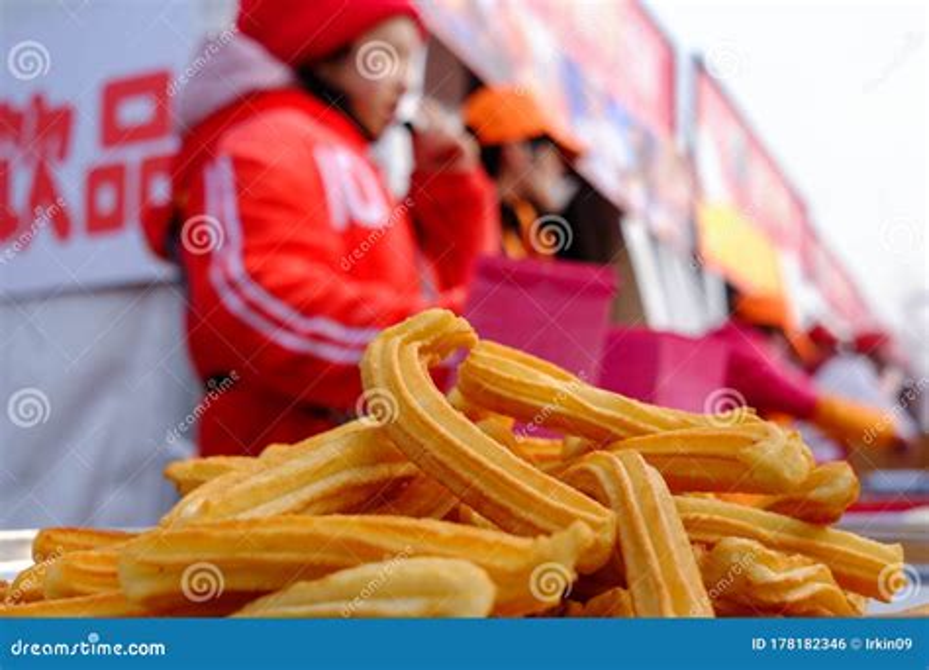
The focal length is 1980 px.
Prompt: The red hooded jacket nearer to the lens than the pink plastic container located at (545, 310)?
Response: No

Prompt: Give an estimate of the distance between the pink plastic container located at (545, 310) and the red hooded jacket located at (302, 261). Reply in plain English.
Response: approx 1.9ft

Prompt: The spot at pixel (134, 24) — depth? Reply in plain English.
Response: The depth is 12.7ft.

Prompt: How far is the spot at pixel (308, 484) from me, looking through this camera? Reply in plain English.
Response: I'd say 6.7ft.

